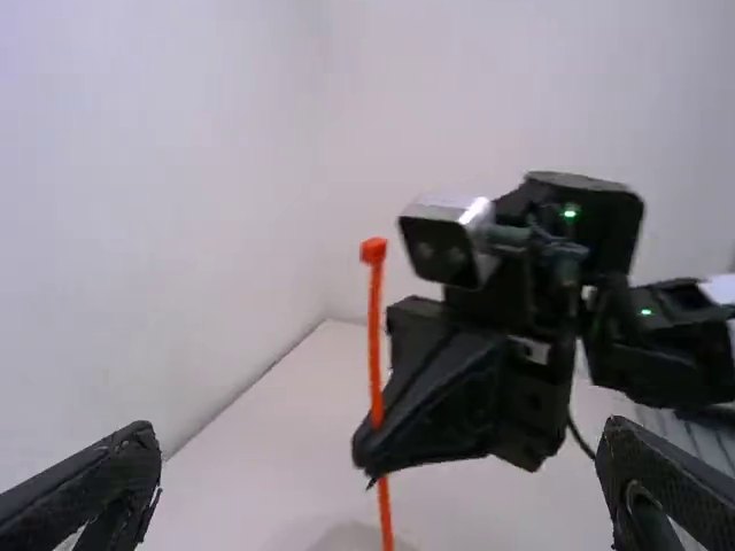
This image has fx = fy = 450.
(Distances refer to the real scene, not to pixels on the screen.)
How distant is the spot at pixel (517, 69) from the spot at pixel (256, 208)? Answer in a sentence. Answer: The direct distance between the spot at pixel (256, 208) and the spot at pixel (517, 69) works out to 50.7 centimeters.
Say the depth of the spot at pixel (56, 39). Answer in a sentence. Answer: The spot at pixel (56, 39) appears at a camera distance of 43.1 centimeters.
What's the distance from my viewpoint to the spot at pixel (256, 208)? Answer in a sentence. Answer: The spot at pixel (256, 208) lies at roughly 77.4 centimeters from the camera.
